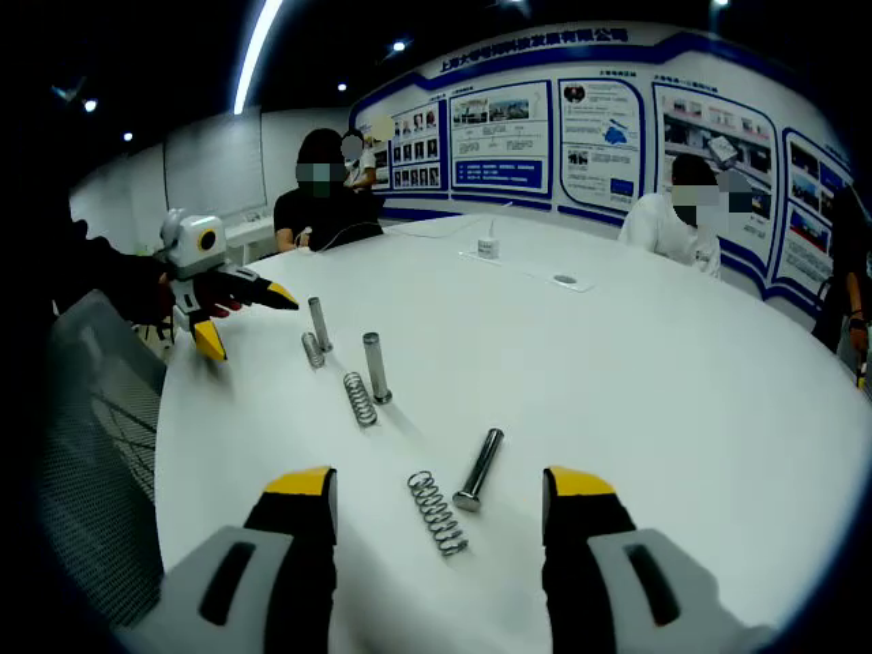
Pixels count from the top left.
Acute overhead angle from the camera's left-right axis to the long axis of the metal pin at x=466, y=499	67 degrees
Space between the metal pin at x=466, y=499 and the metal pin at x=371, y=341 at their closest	8 centimeters
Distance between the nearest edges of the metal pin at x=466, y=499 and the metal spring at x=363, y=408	8 centimeters
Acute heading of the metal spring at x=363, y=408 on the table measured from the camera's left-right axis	62 degrees
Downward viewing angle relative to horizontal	29 degrees
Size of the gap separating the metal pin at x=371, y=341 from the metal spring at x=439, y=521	7 centimeters
